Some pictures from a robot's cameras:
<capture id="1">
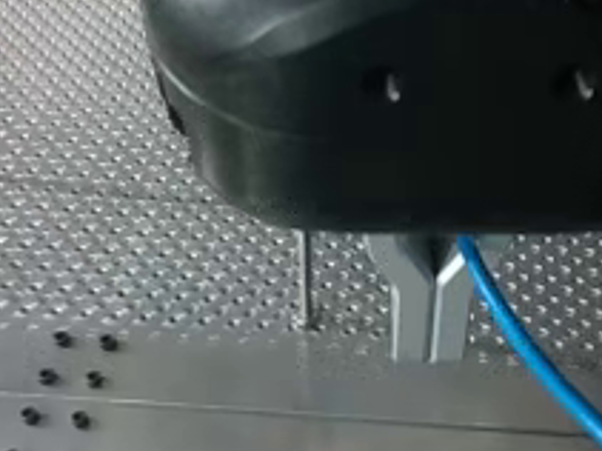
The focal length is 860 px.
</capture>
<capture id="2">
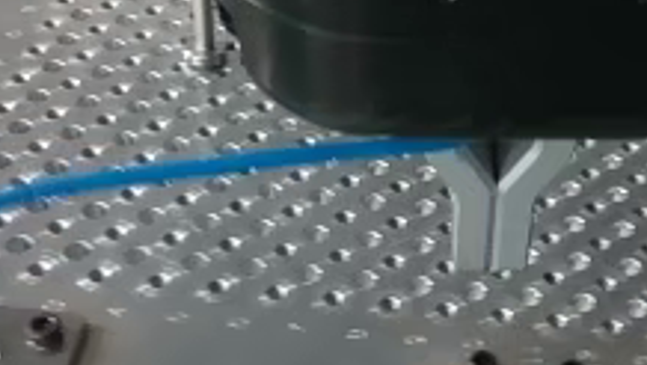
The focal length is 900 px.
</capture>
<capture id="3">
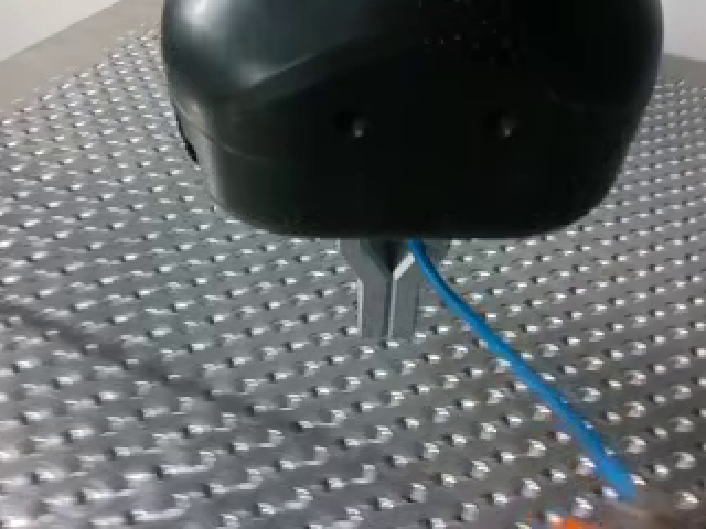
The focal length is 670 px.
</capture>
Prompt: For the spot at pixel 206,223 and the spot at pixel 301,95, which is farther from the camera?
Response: spot at pixel 206,223

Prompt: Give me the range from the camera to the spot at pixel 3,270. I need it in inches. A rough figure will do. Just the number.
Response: 13

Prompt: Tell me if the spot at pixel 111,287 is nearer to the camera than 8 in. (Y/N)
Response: N

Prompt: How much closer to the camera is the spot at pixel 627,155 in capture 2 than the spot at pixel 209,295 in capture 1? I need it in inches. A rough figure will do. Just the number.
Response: 9

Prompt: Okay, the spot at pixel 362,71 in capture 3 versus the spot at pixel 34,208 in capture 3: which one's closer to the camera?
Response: spot at pixel 362,71 in capture 3

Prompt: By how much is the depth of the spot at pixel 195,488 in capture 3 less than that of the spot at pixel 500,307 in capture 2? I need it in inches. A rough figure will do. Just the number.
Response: 3

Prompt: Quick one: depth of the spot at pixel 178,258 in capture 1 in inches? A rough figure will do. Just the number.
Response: 25

